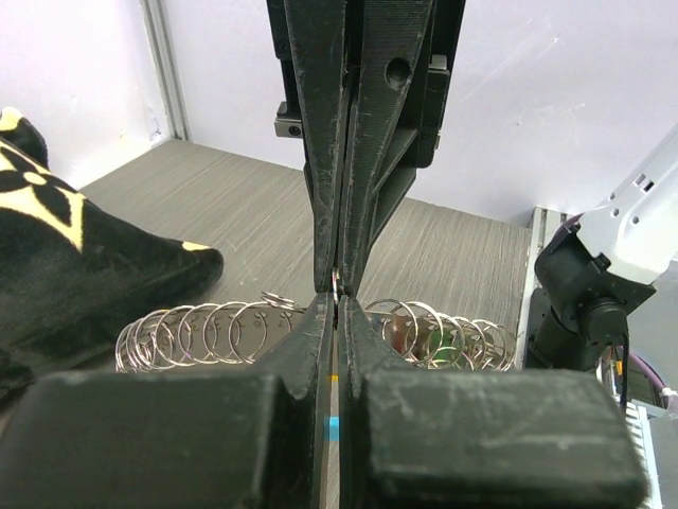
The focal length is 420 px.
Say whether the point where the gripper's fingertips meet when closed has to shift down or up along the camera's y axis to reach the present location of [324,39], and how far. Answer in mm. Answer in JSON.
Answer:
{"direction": "up", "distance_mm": 87}

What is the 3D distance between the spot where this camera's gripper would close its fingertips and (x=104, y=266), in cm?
32.0

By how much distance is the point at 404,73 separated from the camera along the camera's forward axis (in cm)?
13.6

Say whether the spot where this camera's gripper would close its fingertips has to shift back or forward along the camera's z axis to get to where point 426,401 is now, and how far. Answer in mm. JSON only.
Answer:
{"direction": "back", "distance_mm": 116}

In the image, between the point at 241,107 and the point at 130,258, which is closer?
the point at 130,258

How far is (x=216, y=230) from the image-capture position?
61.2cm

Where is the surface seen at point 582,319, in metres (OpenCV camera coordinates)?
(0.212, 0.055, 0.359)

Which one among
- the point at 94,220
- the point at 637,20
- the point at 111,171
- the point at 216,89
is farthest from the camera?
the point at 216,89

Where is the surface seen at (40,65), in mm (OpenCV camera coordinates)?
(-444, -284, 609)

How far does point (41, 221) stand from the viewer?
35.6 centimetres

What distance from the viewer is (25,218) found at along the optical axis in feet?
1.146

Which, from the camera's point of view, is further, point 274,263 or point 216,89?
point 216,89

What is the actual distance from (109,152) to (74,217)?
44.6 centimetres

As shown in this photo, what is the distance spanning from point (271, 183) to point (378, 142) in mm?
602

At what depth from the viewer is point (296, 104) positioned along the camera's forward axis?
0.624 ft

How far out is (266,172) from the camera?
29.69 inches

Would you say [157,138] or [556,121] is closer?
[556,121]

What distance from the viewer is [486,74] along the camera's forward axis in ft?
1.976

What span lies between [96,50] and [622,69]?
31.21 inches

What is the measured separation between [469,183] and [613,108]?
0.744ft

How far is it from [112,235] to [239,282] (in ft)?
0.556

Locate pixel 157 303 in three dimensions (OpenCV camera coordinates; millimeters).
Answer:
(-191, 50, 434)

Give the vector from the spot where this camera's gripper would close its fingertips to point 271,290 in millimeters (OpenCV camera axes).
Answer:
(-83, 25, 373)

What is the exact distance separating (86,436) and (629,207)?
1.254ft

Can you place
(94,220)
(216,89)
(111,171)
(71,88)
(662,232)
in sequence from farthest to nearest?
(216,89) > (111,171) > (71,88) > (94,220) > (662,232)

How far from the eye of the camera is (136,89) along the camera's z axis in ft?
2.533

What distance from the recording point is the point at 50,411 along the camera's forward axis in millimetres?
33
